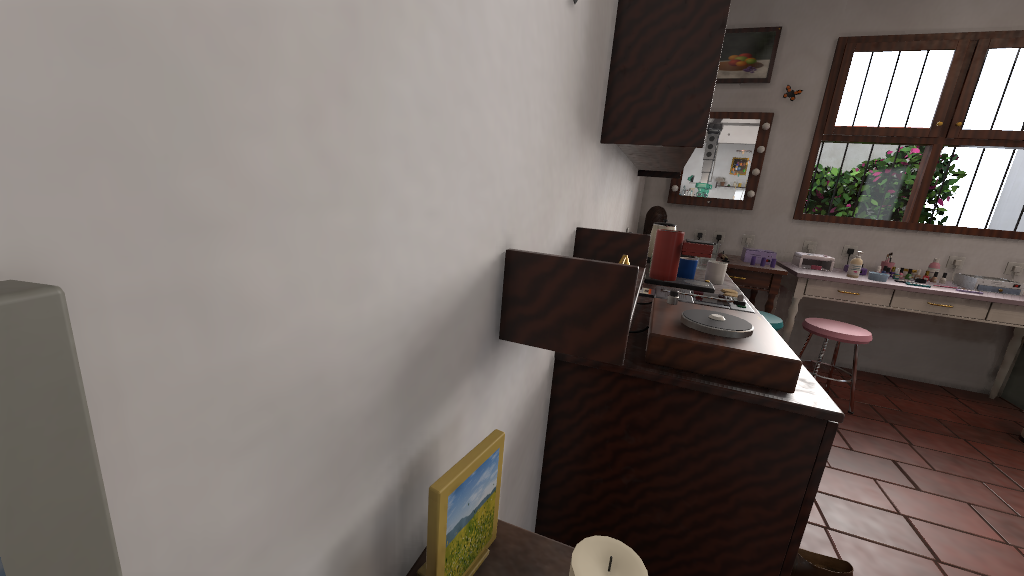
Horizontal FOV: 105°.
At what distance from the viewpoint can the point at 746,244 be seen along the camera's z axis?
3121 millimetres

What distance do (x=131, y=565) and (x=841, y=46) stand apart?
3.877m

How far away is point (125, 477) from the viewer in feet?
0.494

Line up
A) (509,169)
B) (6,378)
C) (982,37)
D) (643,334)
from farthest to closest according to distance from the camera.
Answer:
(982,37), (643,334), (509,169), (6,378)

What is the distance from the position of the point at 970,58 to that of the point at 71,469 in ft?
13.390

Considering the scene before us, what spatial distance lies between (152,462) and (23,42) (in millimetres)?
147

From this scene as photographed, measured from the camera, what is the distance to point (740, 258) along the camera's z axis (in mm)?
3011

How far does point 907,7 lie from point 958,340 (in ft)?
7.436

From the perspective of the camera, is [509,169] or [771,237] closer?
[509,169]

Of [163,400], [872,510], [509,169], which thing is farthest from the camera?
[872,510]

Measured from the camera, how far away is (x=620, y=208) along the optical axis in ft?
5.747

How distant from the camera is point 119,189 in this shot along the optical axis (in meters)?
0.135

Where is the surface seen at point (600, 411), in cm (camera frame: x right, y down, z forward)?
(19.7, 27.5, 88.3)

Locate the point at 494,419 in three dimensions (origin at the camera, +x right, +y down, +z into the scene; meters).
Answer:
(-0.025, 0.186, 0.560)

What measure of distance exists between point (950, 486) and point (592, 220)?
7.133ft

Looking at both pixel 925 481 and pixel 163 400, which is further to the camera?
pixel 925 481

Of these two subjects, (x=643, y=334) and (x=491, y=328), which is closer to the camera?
(x=491, y=328)

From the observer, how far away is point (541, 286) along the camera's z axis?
48.5 cm

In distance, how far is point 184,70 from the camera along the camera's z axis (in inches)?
5.81

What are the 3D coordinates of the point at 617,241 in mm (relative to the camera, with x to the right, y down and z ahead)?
(230, -101, 863)

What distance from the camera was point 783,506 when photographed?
787 mm

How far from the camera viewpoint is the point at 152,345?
152 millimetres

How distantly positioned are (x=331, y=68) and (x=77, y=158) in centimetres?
12.0
